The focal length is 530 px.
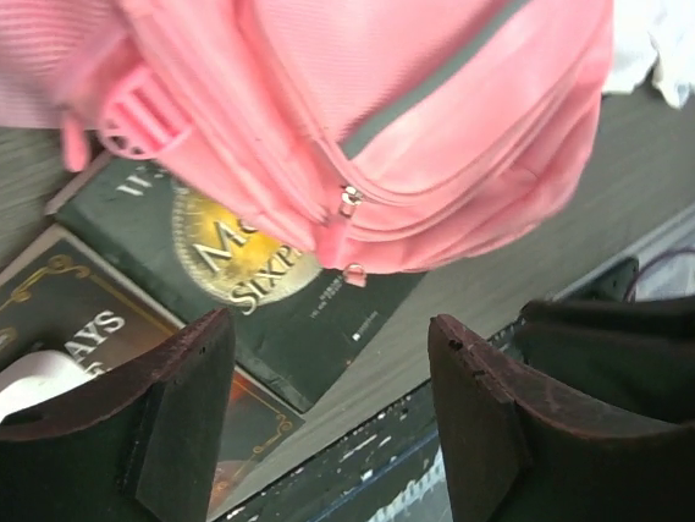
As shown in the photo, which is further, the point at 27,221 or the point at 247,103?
the point at 27,221

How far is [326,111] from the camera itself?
9.48 inches

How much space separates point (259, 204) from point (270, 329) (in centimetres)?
10.3

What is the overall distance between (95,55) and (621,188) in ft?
1.75

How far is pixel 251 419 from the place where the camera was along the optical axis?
13.72 inches

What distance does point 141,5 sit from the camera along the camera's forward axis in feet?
0.62

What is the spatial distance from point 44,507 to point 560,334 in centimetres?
24.0

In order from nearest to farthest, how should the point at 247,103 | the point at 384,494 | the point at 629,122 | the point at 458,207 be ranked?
the point at 247,103 → the point at 458,207 → the point at 384,494 → the point at 629,122

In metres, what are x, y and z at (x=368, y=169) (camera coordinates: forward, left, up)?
(0.259, -0.010, 0.045)

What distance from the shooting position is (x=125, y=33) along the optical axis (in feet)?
0.64

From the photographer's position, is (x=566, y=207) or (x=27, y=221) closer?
(x=27, y=221)

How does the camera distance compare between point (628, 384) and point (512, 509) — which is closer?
point (512, 509)

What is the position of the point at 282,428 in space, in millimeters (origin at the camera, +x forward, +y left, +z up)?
(364, 45, -115)

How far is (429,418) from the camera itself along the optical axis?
0.49 meters

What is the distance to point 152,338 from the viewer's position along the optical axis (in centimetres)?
28.6

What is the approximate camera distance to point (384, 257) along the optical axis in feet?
0.99

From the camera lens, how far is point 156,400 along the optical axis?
8.4cm

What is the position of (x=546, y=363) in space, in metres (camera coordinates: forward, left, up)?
(0.263, -0.098, -0.051)

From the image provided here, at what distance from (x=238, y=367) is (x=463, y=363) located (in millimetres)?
252

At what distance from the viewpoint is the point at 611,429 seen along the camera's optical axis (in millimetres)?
65

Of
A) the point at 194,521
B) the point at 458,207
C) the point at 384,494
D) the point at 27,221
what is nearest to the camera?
the point at 194,521

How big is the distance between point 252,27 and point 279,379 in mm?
221

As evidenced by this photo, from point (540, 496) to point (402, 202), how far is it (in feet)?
0.71
